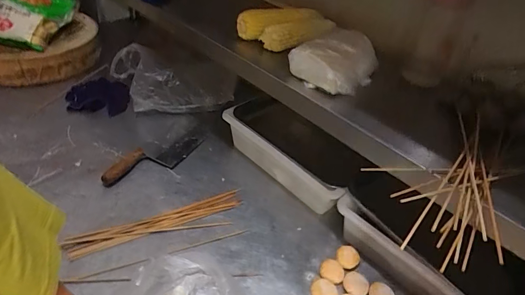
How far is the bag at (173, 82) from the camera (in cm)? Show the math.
Edges: (109, 70), (233, 99)
True span ≈ 29.5 cm
Apparent span = √((233 - 109)² + (99 - 70)²) = 127 px
Focal length ≈ 350 px
Distance from the camera = focal length × true span / apparent span = 350 × 29.5 / 127 = 81.3 cm
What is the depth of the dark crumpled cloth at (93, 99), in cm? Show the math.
Edges: (66, 92), (129, 100)
True span ≈ 15.0 cm
Apparent span = √((129 - 66)² + (100 - 92)²) = 64 px
Distance from the camera = focal length × true span / apparent span = 350 × 15.0 / 64 = 82.0 cm
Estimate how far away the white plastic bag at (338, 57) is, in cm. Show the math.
Edges: (288, 61), (378, 61)
True span ≈ 14.8 cm
Apparent span = 378 - 288 = 90 px
Distance from the camera = focal length × true span / apparent span = 350 × 14.8 / 90 = 57.6 cm
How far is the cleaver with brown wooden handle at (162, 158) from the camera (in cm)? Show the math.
Edges: (101, 175), (201, 143)
True span ≈ 22.8 cm
Apparent span = √((201 - 101)² + (175 - 143)²) = 105 px
Distance from the camera = focal length × true span / apparent span = 350 × 22.8 / 105 = 76.0 cm
